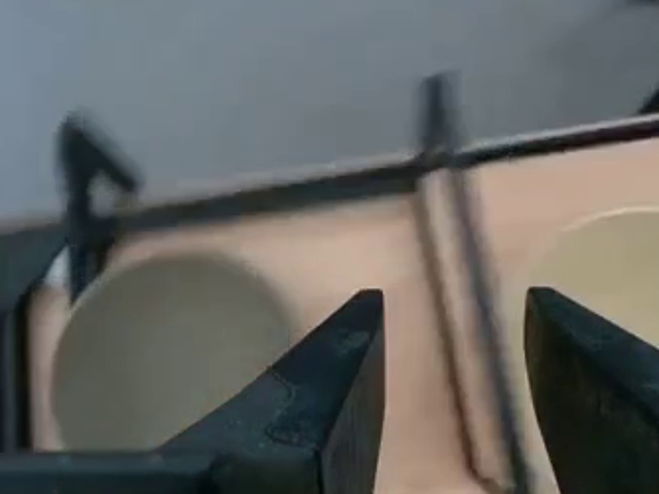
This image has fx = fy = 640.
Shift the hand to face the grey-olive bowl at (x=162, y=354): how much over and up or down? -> left: 15.7 cm, then down: 15.8 cm
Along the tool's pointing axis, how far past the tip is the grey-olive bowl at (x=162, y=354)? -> 23.7 cm
